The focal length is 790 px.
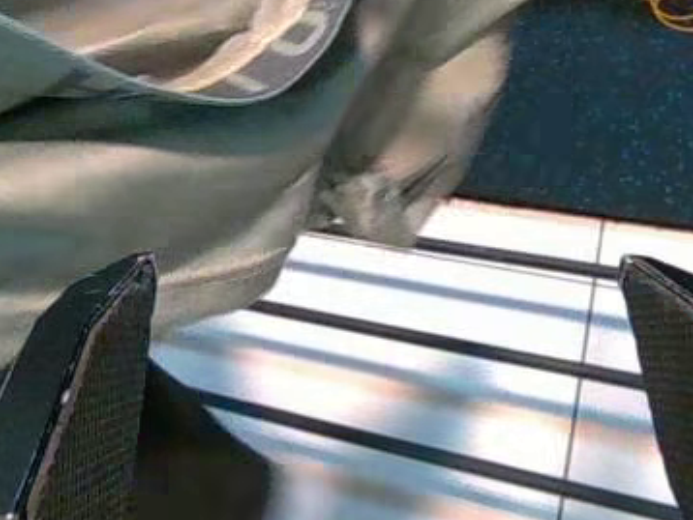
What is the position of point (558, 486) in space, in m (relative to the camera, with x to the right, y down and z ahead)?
(0.190, 0.201, 0.738)

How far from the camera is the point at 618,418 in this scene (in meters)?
0.766

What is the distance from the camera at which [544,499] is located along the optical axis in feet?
2.422

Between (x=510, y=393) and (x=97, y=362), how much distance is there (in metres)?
0.739

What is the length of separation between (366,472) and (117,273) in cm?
70.3

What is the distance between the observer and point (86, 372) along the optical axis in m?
0.083

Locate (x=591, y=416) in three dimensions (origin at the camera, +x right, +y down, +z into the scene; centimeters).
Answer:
(23.1, 14.6, 77.0)

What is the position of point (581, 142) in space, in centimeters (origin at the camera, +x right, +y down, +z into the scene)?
(26.9, -13.7, 89.8)

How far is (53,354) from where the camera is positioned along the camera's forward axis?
8.3 centimetres

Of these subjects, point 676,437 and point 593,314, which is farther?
point 593,314

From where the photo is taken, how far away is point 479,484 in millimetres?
754

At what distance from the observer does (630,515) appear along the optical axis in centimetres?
72.1

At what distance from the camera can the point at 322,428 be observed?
800 millimetres

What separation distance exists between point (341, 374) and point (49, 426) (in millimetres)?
760

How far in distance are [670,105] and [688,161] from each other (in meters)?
0.078

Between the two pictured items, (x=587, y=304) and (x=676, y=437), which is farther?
(x=587, y=304)

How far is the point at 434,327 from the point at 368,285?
88 mm

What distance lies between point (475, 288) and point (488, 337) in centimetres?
5.7

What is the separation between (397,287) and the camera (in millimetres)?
862

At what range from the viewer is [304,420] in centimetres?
80.7
